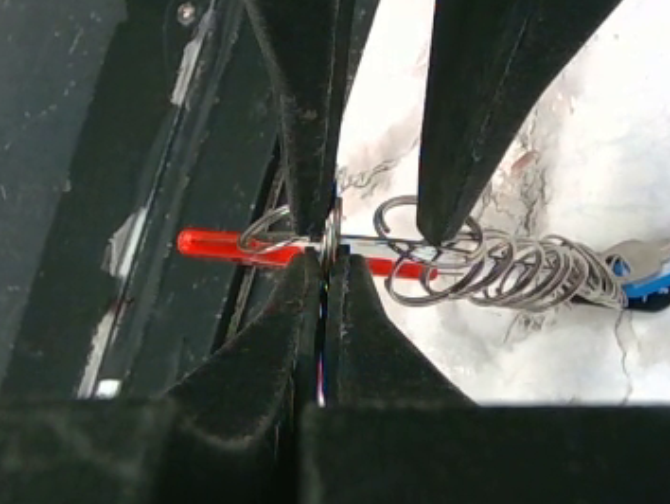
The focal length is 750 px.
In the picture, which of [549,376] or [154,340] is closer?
[549,376]

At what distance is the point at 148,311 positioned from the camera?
39.2 centimetres

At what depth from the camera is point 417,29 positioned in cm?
34.1

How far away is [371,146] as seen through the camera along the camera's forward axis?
34.6 centimetres

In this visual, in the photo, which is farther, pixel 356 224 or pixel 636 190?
pixel 356 224

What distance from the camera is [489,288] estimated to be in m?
0.193

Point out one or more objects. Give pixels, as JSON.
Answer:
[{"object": "keyring", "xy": [216, 245]}]

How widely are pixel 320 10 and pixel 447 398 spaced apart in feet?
0.153

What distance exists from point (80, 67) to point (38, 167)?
6.3 centimetres

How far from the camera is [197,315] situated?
0.381 metres

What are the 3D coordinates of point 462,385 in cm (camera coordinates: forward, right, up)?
(32.0, 5.4, -5.6)

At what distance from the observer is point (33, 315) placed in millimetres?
424

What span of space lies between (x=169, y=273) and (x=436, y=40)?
0.942ft

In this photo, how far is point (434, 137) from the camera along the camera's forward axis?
0.415 feet

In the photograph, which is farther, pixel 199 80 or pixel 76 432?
pixel 199 80

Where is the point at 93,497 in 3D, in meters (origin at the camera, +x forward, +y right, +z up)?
(0.033, -0.010, -0.010)

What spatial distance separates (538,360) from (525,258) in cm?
13.1

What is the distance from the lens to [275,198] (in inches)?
14.60
